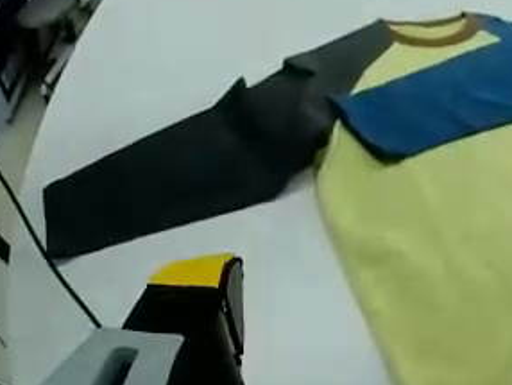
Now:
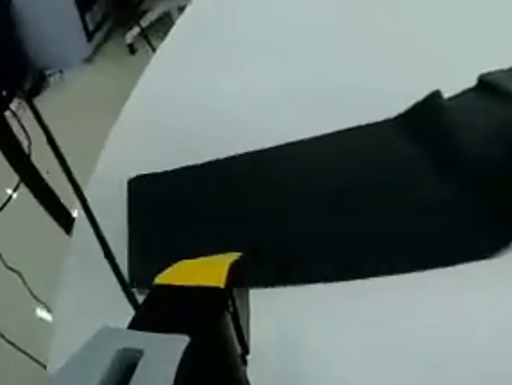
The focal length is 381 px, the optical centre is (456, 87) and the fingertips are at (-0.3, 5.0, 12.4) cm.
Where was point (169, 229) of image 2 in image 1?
[73, 218]
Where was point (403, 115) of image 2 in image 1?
[218, 103]
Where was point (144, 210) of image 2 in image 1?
[56, 212]
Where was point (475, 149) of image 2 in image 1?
[268, 119]
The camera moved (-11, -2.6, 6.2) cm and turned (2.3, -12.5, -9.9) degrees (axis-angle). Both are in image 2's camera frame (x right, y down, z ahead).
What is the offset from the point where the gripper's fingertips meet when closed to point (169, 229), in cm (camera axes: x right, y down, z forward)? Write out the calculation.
In image 1: (73, 218)
Lens distortion: too large to triangulate
Estimated depth ≈ 16.9 cm
Right of the camera ≈ -17.3 cm
Down from the camera ≈ 8.6 cm
From the fingertips = (right, down, depth) - fingertips = (-17.3, 8.6, 16.9) - (-0.3, 5.0, 12.4) = (-17.0, 3.6, 4.5) cm
Between the fingers? no
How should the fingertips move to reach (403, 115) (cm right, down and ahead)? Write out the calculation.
In image 1: (218, 103)
Lens distortion: too large to triangulate
Estimated depth ≈ 28.1 cm
Right of the camera = (x - centre x) · depth / focal length = (403 - 456) · 28.1 / 381 = -3.9 cm
Down from the camera = (y - centre y) · depth / focal length = (115 - 87) · 28.1 / 381 = 2.1 cm
From the fingertips = (right, down, depth) - fingertips = (-3.9, 2.1, 28.1) - (-0.3, 5.0, 12.4) = (-3.6, -2.9, 15.7) cm
Between the fingers? no
